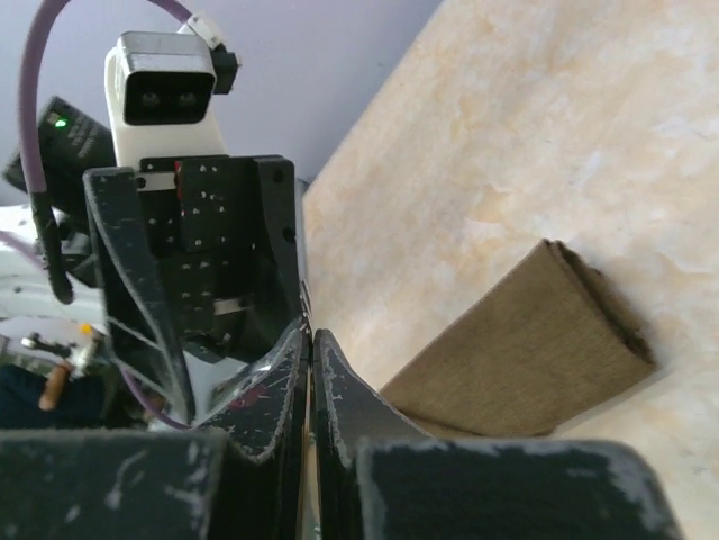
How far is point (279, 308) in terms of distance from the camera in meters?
0.258

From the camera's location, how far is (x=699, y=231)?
23.4cm

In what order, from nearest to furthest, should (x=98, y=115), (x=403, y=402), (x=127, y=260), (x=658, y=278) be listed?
(x=127, y=260)
(x=658, y=278)
(x=403, y=402)
(x=98, y=115)

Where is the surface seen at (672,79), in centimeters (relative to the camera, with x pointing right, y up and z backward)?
(17.2, 10.5, -27.8)

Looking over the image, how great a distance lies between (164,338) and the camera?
21.0 centimetres

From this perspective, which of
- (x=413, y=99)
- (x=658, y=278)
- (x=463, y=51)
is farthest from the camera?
(x=413, y=99)

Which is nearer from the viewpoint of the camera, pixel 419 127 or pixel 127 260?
pixel 127 260

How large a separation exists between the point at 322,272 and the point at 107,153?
11.97 inches

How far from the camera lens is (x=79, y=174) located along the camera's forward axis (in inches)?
11.07

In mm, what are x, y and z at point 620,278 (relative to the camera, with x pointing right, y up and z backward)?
(133, -4, -258)

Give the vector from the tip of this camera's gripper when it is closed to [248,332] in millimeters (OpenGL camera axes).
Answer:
(-55, -17, -149)

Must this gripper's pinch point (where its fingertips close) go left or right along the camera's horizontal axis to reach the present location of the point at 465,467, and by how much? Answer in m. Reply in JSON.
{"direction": "right", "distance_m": 0.022}

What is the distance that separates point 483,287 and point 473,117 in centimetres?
16.9

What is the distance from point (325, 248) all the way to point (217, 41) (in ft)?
1.176

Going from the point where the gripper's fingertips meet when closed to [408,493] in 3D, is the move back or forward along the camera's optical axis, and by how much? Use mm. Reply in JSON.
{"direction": "back", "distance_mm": 117}

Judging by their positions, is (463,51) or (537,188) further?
(463,51)

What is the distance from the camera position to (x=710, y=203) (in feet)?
0.771

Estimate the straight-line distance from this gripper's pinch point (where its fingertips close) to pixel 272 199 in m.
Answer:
0.133

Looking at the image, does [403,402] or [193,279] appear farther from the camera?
[403,402]

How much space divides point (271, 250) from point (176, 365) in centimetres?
7.9

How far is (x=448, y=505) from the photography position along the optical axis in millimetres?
31

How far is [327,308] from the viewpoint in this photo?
0.519m

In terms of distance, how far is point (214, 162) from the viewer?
254 millimetres

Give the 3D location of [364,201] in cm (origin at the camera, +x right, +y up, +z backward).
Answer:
(0.4, 7.5, -54.1)

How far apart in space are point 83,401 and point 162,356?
2761mm

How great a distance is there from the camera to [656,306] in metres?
0.237

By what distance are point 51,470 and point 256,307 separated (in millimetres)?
261
